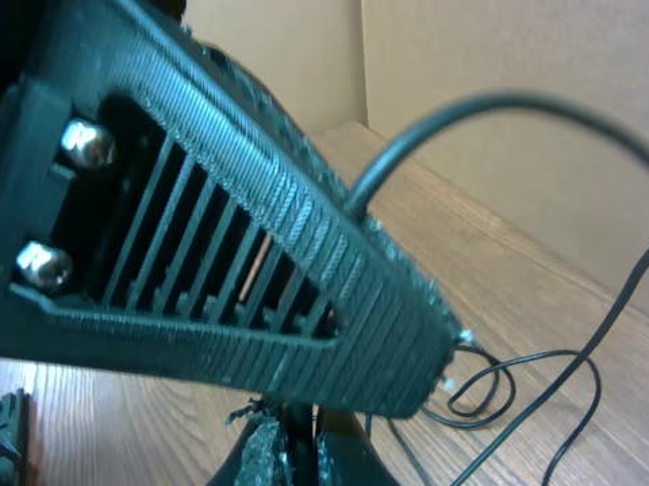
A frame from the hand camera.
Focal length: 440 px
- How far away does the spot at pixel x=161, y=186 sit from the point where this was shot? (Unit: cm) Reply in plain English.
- From where the picture was taken, the spot at pixel x=161, y=186 is about 7.1 cm away.
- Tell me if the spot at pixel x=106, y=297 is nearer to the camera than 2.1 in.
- no
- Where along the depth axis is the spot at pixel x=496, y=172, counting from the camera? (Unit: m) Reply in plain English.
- Seen from the camera, the spot at pixel x=496, y=172 lies at a depth of 0.702 m.
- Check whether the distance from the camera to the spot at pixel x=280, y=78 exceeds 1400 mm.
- no
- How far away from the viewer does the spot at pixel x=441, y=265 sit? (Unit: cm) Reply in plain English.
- From where the picture was taken, the spot at pixel x=441, y=265 is about 66.7 cm away.
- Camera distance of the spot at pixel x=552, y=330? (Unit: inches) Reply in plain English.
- The estimated depth of the spot at pixel x=552, y=330 from the camera is 21.8 in.
